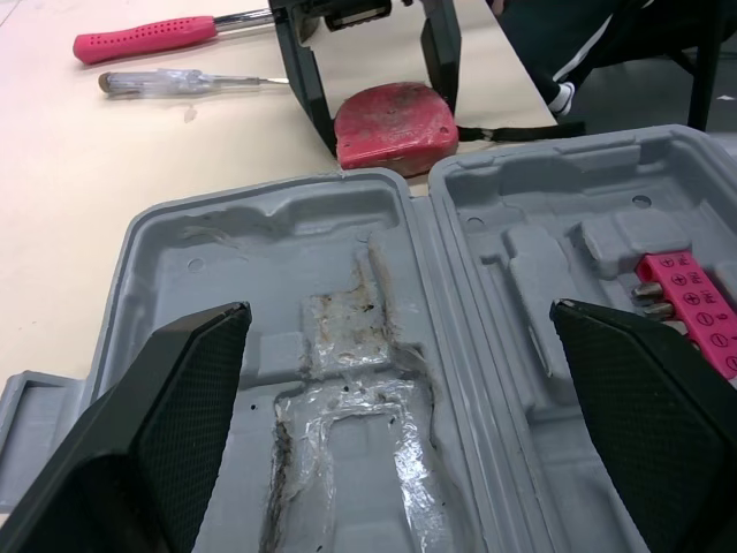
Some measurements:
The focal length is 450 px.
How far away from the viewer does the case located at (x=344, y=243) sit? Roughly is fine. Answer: The estimated depth of the case located at (x=344, y=243) from the camera is 0.19 m.
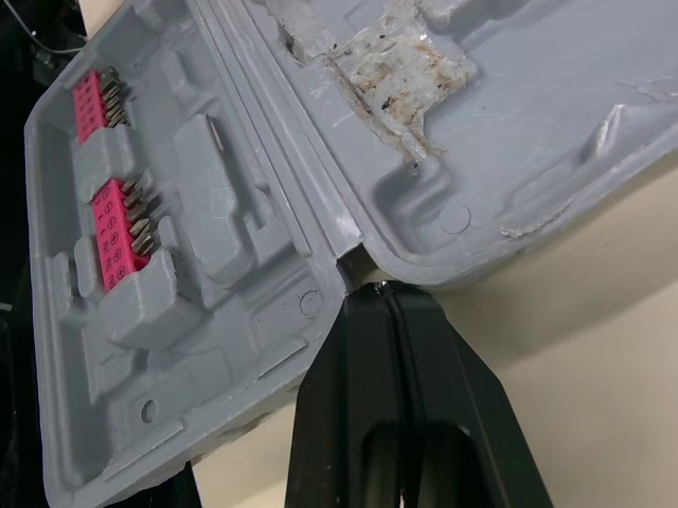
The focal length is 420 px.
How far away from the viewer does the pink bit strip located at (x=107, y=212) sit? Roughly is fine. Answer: The estimated depth of the pink bit strip located at (x=107, y=212) from the camera is 0.16 m.
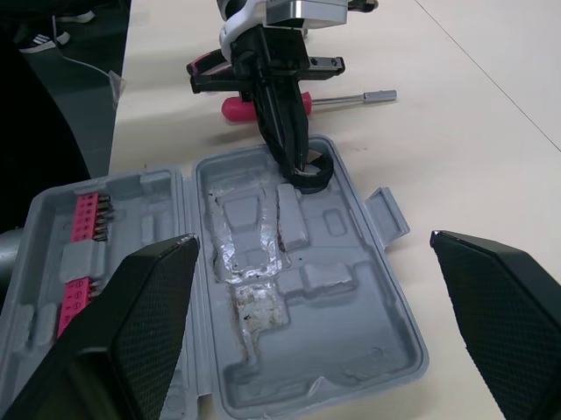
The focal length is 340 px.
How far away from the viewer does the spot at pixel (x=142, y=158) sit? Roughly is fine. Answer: The estimated depth of the spot at pixel (x=142, y=158) from the camera is 0.32 m.
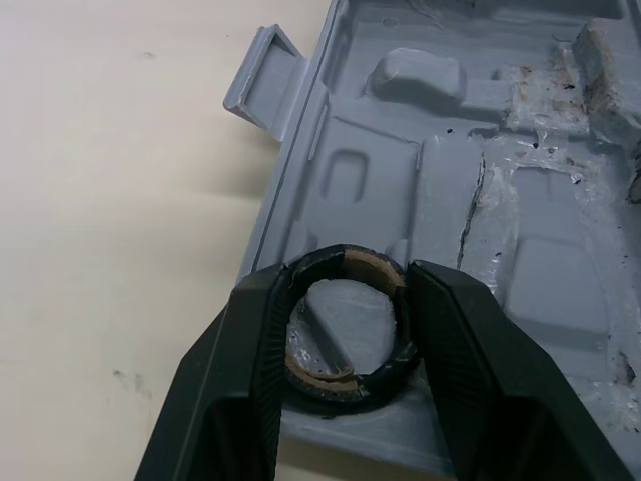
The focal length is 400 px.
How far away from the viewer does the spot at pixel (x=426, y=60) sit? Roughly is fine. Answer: The estimated depth of the spot at pixel (x=426, y=60) from the camera is 0.14 m.
